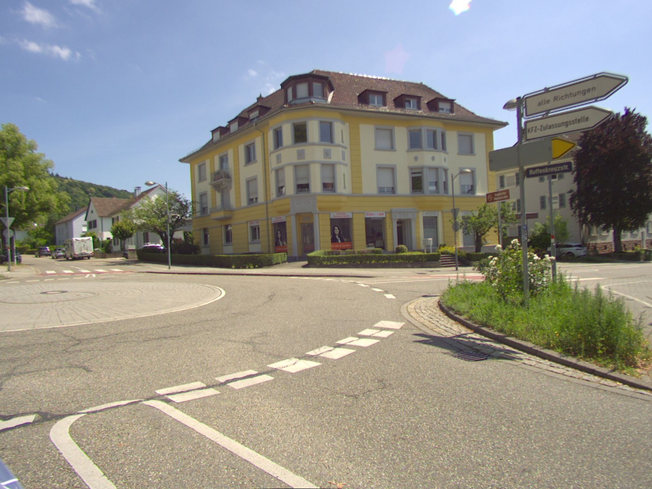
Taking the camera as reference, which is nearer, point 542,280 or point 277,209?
point 542,280

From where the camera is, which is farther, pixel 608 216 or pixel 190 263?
pixel 608 216

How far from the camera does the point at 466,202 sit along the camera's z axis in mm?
35606

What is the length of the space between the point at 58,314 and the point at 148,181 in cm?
1850

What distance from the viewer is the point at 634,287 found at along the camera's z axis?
41.1 ft

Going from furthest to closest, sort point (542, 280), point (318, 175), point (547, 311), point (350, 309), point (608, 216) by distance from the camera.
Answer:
point (608, 216) > point (318, 175) > point (350, 309) > point (542, 280) > point (547, 311)

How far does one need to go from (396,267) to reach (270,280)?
431 inches

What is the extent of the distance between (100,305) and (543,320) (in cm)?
969

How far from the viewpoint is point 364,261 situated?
83.1ft

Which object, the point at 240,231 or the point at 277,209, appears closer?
the point at 277,209

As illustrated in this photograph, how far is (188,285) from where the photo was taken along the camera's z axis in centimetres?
1439

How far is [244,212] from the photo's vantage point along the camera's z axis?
3482 cm

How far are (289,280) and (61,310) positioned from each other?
30.7ft

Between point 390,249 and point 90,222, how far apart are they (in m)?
65.2

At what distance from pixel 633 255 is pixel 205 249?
40.6m

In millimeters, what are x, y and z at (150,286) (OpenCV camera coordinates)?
(-6421, 1488, 14531)

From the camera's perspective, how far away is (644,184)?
36.9m

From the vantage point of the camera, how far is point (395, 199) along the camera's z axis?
107 feet

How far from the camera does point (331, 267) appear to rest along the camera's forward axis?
24.5 m

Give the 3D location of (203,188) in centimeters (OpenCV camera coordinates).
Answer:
(-1249, -557, 4058)

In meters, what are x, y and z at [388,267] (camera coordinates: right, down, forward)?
(3.90, 1.42, 25.82)

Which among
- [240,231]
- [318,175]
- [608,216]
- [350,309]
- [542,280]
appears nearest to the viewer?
[542,280]

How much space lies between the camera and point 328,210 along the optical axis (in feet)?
98.3
